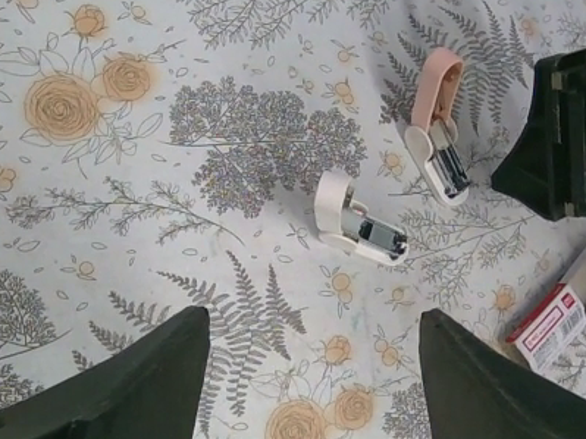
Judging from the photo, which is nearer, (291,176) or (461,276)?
(291,176)

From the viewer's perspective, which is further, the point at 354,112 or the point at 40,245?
the point at 354,112

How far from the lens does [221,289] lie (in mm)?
349

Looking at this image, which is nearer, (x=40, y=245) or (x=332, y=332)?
(x=40, y=245)

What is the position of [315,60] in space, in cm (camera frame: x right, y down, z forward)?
(1.5, -10.8, 39.3)

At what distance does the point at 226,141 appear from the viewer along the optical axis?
1.195 feet

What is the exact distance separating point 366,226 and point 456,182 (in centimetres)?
7.9

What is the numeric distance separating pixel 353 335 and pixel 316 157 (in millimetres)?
120

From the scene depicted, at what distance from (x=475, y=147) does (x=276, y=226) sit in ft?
0.556

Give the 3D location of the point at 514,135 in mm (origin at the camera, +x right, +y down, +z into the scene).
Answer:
(173, -65, 440)

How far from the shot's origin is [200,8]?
37.2cm

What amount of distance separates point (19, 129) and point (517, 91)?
13.97 inches

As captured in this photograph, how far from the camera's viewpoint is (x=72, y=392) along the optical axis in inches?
3.52

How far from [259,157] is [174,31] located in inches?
3.68

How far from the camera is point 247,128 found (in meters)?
0.370

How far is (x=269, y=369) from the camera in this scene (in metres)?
0.351

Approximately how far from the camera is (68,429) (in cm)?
7.2

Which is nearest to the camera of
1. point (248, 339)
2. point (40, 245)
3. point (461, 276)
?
point (40, 245)

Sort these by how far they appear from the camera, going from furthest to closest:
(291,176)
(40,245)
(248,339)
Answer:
(291,176) > (248,339) > (40,245)

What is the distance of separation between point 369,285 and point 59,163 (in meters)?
0.204

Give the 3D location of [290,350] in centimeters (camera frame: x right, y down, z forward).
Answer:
(-0.2, 8.2, 35.7)

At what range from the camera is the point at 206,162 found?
35.8 cm

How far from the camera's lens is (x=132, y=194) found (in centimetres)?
34.1
